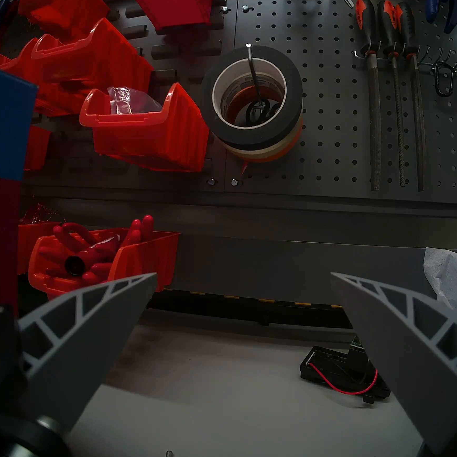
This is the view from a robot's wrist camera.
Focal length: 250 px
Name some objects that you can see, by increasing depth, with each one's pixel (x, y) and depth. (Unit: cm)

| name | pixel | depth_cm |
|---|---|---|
| black tape roll | [269, 134] | 25.5 |
| red plastic bin | [174, 138] | 26.8 |
| black device with red wire | [338, 371] | 26.9 |
| clear plastic bag | [124, 100] | 28.2 |
| red plastic bin | [104, 58] | 28.9 |
| red plastic bin | [158, 255] | 29.6 |
| red plastic bin | [28, 234] | 33.2 |

